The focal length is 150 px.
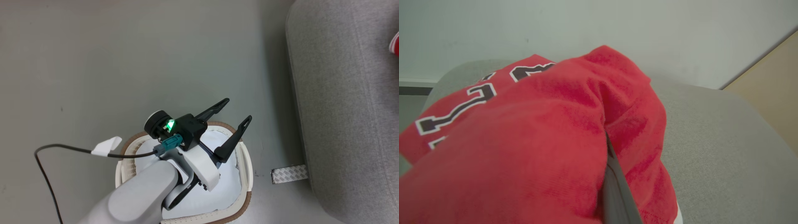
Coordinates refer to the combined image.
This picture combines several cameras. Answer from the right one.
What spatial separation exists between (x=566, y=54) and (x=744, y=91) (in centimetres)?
84.2

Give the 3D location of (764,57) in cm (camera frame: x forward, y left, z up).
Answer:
(57.1, -66.5, 26.8)

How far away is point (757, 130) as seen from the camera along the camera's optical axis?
0.35 m

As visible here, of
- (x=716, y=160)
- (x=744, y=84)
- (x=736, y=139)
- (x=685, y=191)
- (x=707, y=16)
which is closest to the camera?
(x=685, y=191)

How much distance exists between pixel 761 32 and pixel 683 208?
0.70 m

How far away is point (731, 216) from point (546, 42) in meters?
0.52

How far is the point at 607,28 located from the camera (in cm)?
42.8

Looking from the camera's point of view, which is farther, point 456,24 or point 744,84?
point 744,84

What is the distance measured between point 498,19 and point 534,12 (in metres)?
0.09

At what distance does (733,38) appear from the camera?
0.50 m

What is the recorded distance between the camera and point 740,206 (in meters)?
0.19

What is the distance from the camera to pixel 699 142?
0.797 feet

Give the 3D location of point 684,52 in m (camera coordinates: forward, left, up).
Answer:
(0.527, -0.303, 0.252)

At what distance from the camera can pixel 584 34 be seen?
0.43 metres

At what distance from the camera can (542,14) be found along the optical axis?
1.201ft

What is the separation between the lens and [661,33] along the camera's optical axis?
46.1 cm

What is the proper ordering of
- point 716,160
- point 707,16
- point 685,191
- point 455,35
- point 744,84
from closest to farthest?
point 685,191 → point 716,160 → point 455,35 → point 707,16 → point 744,84

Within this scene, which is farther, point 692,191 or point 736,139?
point 736,139

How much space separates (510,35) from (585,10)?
0.677 feet

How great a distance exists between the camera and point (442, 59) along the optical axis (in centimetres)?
39.2

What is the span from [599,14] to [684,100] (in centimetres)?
30.5

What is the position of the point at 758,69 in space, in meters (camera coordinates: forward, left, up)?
(0.616, -0.686, 0.235)

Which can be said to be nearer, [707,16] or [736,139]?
[736,139]
